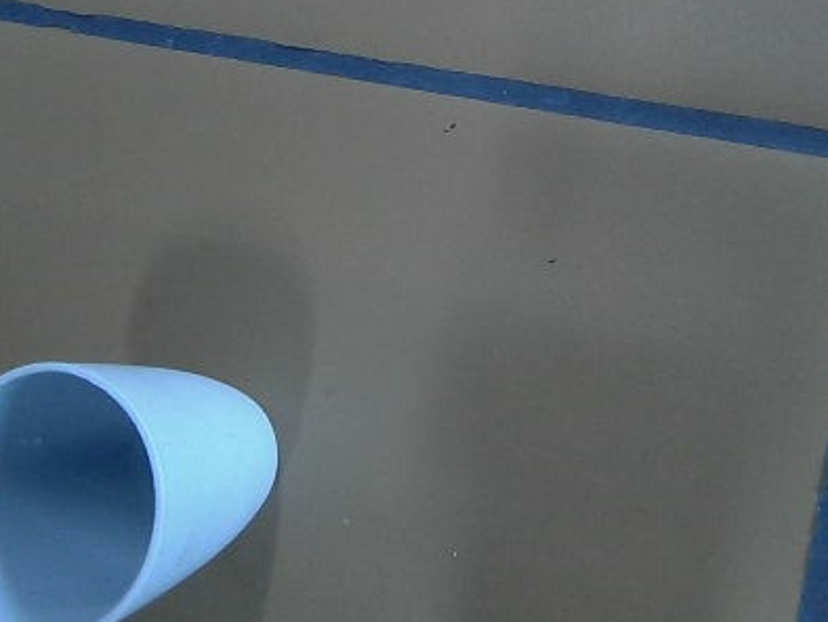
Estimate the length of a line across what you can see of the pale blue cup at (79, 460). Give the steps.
True span ≈ 7.7 cm
Endpoints: (18, 368), (165, 589)
Span in the image = sqrt((165 - 18)^2 + (589 - 368)^2) = 265 px
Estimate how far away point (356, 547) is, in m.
0.358
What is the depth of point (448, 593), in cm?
34.7
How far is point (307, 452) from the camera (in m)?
0.367
